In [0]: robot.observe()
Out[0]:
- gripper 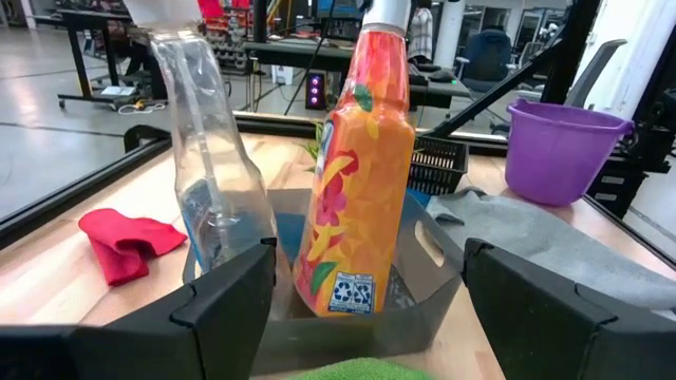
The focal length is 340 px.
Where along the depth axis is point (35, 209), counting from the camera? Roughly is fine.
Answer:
0.38 metres
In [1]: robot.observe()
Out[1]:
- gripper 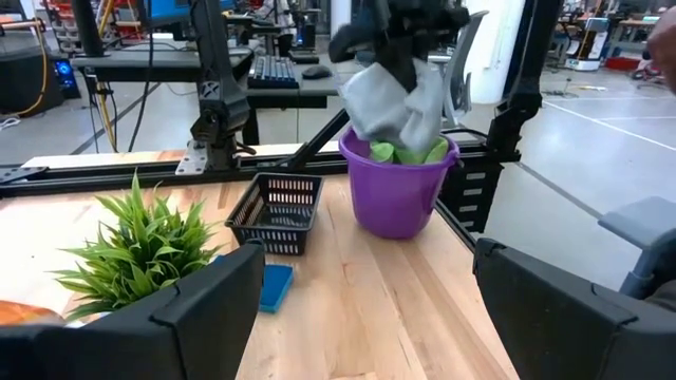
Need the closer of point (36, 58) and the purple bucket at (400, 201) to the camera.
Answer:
The purple bucket at (400, 201)
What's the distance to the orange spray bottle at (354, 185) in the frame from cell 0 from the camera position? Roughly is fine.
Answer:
0.20 metres
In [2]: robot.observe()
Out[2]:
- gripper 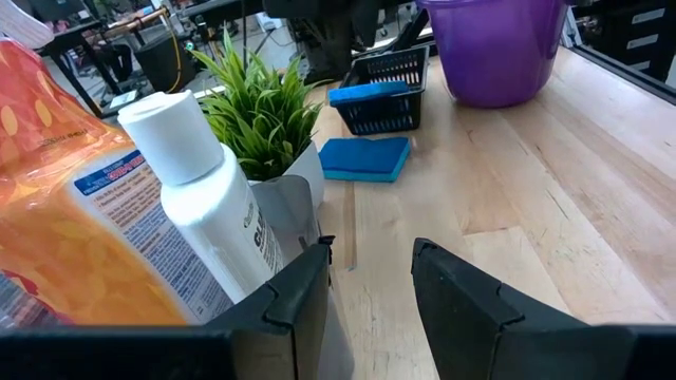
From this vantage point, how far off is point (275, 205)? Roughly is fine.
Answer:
0.24 metres
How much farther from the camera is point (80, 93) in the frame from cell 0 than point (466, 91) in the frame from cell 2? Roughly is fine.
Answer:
3.54 metres
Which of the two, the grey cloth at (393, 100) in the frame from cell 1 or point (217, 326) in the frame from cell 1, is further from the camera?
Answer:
The grey cloth at (393, 100) in the frame from cell 1
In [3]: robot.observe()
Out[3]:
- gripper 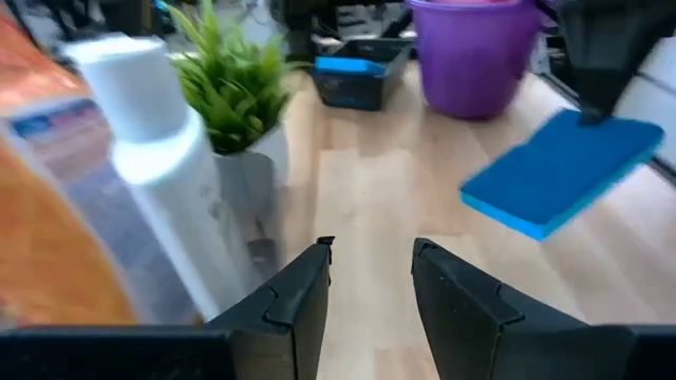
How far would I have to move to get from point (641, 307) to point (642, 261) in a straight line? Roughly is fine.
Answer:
0.04 metres
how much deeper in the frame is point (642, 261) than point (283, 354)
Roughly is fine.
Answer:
0.19 metres
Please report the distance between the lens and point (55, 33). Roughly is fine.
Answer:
3.44 metres
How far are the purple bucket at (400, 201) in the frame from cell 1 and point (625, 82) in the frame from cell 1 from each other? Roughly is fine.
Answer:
6.74 metres
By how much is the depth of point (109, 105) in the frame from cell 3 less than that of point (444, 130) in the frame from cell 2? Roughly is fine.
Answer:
0.29 metres
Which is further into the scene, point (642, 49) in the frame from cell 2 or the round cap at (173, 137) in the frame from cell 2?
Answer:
Point (642, 49) in the frame from cell 2
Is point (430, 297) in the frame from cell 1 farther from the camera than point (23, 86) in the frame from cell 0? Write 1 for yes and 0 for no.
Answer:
0
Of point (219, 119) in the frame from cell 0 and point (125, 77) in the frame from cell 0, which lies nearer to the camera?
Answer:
Point (219, 119) in the frame from cell 0
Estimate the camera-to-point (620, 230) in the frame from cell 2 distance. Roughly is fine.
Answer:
0.24 metres
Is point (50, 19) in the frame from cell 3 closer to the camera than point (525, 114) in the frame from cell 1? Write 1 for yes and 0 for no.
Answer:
0
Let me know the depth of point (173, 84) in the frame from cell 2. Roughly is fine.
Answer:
3.89 metres
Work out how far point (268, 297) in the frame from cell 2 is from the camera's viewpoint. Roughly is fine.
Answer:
0.07 metres
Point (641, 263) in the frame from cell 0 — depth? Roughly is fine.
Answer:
0.40 metres
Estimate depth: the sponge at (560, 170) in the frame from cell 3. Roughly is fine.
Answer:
0.20 metres
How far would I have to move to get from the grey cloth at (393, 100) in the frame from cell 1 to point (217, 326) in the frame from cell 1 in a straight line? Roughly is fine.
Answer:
0.38 metres
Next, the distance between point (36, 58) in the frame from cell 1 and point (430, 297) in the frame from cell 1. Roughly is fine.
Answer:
4.66 metres
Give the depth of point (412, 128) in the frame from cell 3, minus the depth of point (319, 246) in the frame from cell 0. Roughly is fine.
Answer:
0.20 metres
